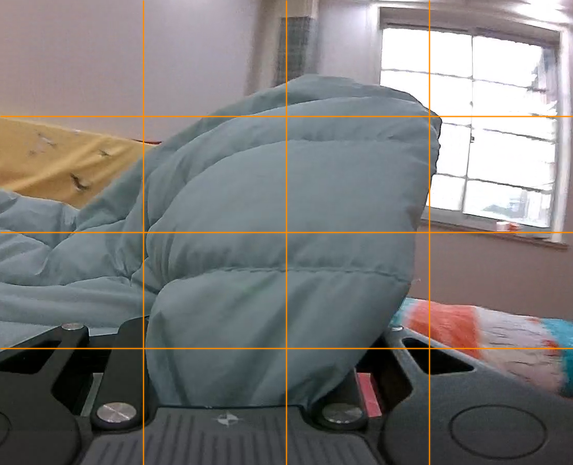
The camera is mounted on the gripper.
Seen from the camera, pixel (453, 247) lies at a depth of 2.13 m.
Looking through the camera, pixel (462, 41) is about 2.17 m away.
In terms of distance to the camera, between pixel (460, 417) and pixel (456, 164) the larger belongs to pixel (456, 164).
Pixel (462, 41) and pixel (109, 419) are 2.79 m apart.
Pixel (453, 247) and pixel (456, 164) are 0.53 m apart.
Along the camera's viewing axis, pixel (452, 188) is 2.24 m out.
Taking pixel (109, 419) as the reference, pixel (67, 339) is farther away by 0.02 m.
